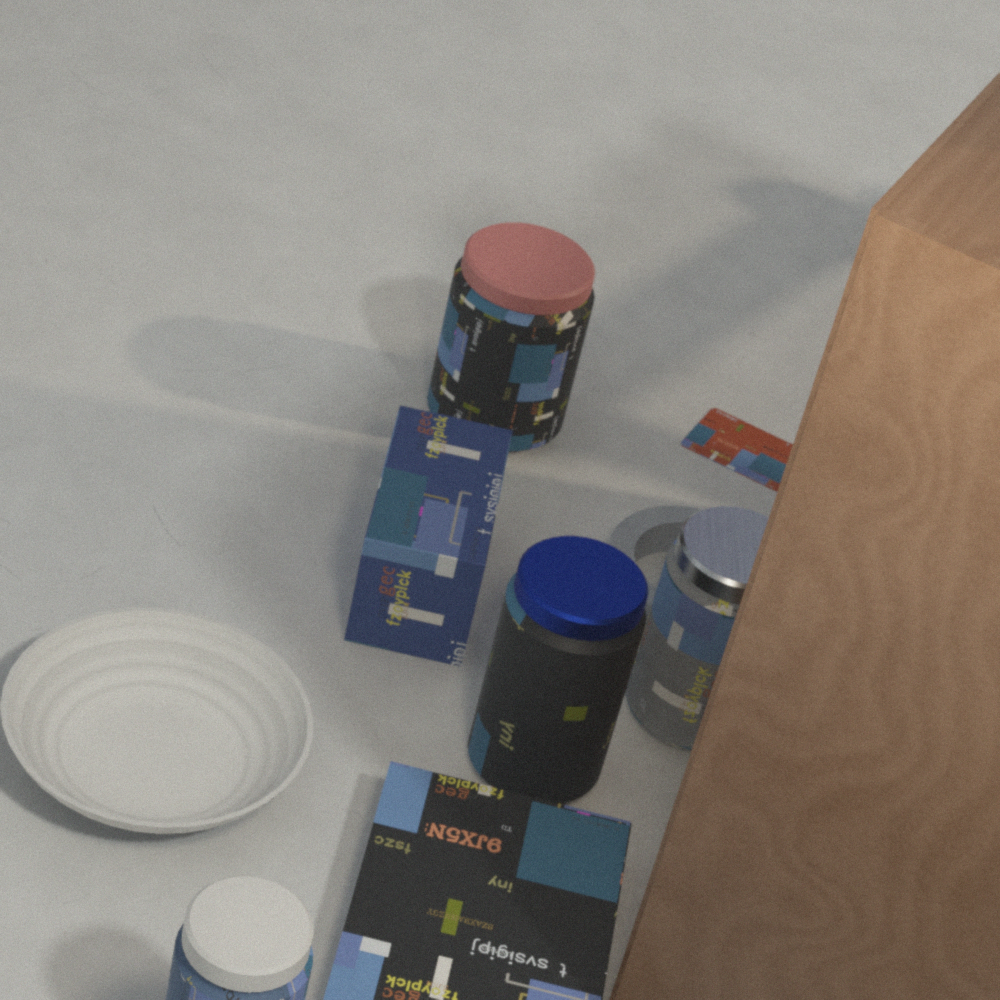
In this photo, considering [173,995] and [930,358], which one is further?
[173,995]

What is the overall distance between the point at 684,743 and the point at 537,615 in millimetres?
167

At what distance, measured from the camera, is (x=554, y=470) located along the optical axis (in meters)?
1.594

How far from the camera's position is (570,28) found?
2054 mm

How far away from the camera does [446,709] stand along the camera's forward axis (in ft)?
4.614

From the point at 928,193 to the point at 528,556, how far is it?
41.4 centimetres

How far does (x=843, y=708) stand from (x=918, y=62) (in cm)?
118.7

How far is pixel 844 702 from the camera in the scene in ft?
3.431

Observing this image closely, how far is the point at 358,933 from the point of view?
122.7cm

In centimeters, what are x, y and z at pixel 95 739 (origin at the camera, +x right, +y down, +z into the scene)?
(-21.4, 12.6, 133.2)

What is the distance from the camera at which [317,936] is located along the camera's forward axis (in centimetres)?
126.2

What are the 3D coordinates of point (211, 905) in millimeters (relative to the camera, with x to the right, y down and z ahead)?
(-125, 176, 1095)

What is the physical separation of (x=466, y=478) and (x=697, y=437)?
0.836ft

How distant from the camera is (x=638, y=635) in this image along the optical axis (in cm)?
130.5

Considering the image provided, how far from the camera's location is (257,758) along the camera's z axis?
1.336 meters

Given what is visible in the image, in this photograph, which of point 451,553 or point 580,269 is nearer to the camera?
point 451,553

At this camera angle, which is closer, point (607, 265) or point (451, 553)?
point (451, 553)
